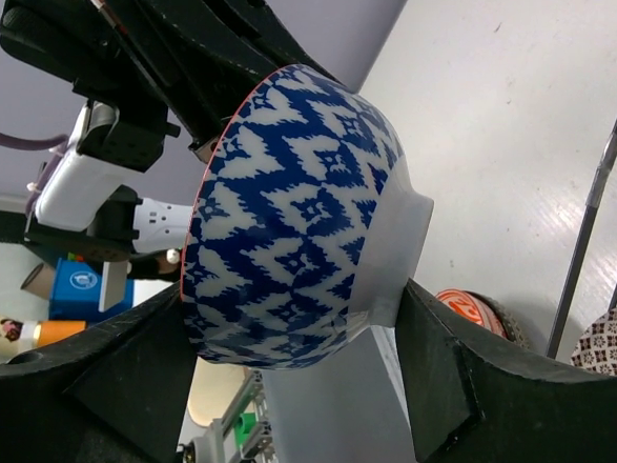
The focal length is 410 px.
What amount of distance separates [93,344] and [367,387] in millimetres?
570

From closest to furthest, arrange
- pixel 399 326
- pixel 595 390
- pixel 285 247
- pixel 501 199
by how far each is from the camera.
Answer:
pixel 595 390, pixel 285 247, pixel 399 326, pixel 501 199

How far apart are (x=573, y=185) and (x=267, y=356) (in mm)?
363

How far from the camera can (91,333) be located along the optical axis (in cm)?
9.2

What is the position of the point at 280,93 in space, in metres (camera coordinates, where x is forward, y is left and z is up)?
(0.116, 0.008, 0.039)

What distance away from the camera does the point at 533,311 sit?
0.389m

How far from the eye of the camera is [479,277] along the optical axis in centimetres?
45.2

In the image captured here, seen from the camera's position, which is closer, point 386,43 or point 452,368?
point 452,368

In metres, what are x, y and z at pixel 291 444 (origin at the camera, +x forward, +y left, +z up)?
(0.789, 0.032, -0.408)

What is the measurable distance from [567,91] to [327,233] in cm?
39.5

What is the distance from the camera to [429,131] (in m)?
0.563

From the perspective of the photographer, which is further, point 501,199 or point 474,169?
point 474,169

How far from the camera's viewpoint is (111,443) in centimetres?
7.9

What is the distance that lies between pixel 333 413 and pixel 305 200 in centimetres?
64.1

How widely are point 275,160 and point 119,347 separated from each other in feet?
0.187

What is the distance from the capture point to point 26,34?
233mm

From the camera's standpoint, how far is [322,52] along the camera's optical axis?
741 millimetres

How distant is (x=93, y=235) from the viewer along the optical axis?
50.2 centimetres

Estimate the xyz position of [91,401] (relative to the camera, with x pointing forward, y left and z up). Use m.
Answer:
(0.072, 0.038, -0.030)

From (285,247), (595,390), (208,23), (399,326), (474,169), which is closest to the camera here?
(595,390)

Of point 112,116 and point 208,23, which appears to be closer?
point 208,23

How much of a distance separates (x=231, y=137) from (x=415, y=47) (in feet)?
1.954

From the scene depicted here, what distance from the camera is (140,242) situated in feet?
1.726
